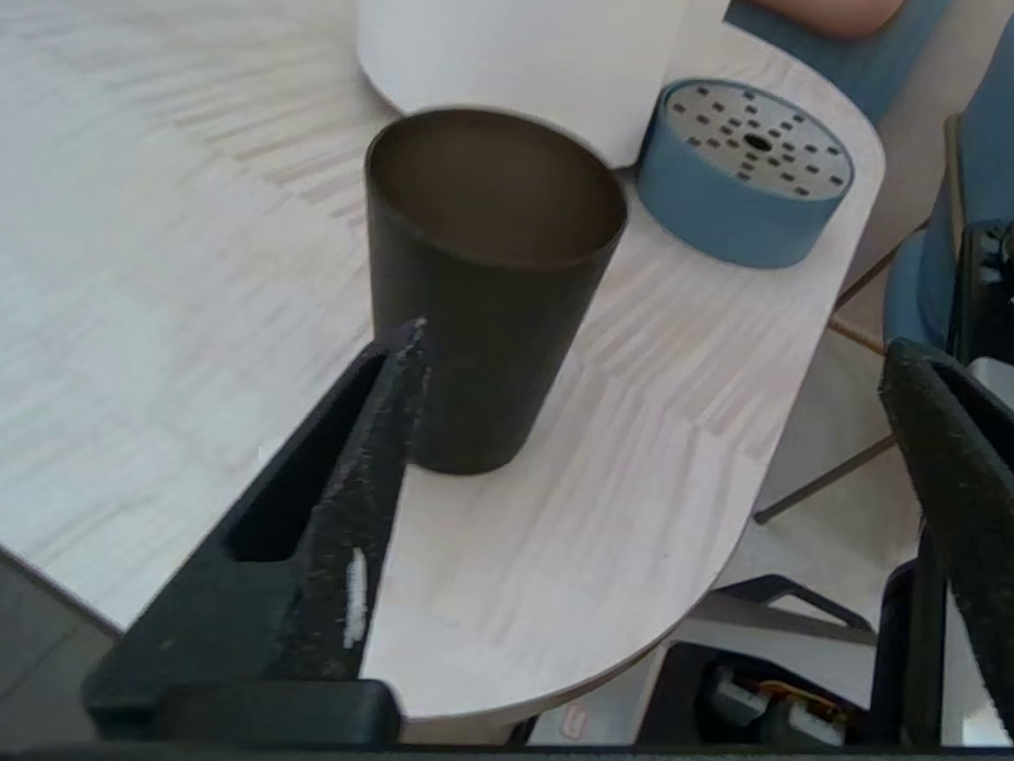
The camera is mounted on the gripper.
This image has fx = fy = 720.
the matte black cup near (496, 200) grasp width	7.2 cm.
